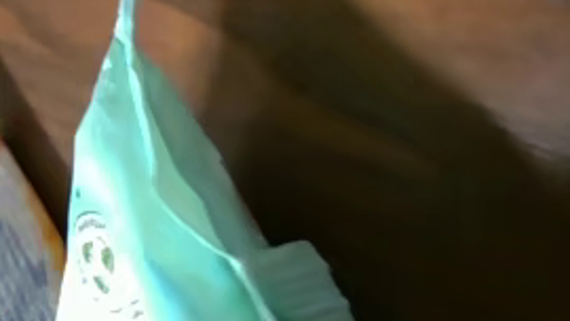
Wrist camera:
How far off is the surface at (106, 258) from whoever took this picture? In camera coordinates, the surface at (106, 258) has a depth of 8.9 centimeters.
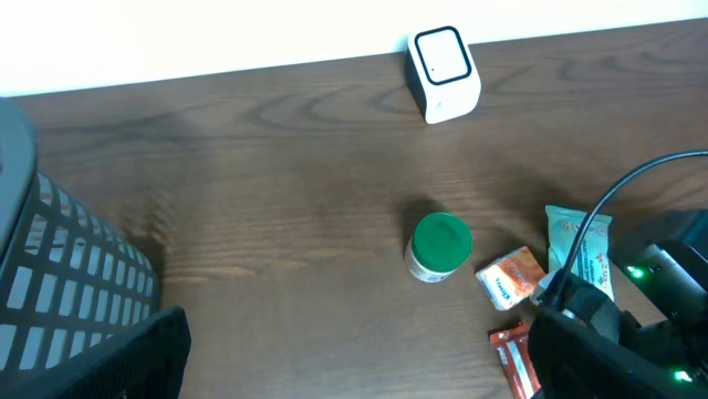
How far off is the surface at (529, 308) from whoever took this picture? In camera coordinates, the surface at (529, 308) has a depth of 45.9 centimeters.
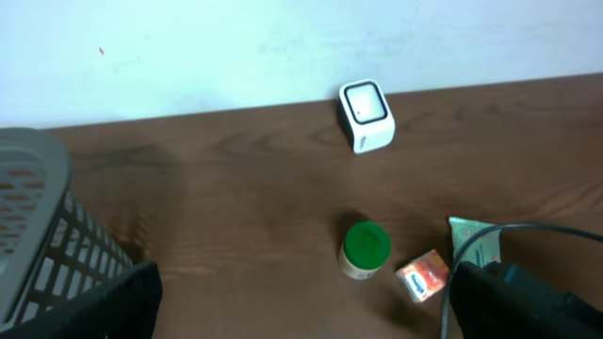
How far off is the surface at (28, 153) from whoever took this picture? In camera coordinates, the surface at (28, 153) has a depth of 28.8 centimeters.
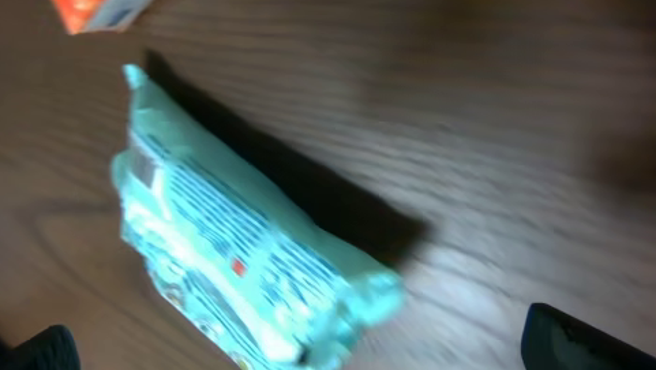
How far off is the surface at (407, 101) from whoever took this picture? In camera coordinates, the surface at (407, 101) has a depth of 13.3 centimeters.
